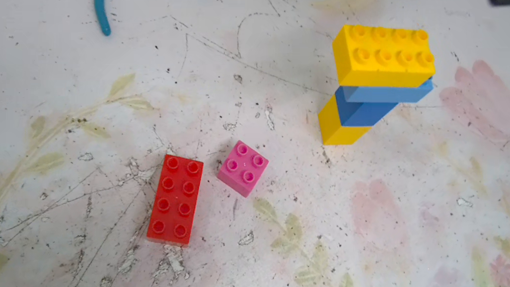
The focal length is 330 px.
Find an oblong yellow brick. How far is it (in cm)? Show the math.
Position in the image: (338, 136)
Edge pixels: (320, 112), (354, 142)
Apparent size = √((354 - 320)² + (142 - 112)²) = 45 px
Real size ≈ 4.3 cm
Depth = focal length × real size / apparent size = 330 × 4.3 / 45 = 31.5 cm
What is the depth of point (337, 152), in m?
0.327
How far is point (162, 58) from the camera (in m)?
0.314
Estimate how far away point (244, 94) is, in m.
0.323
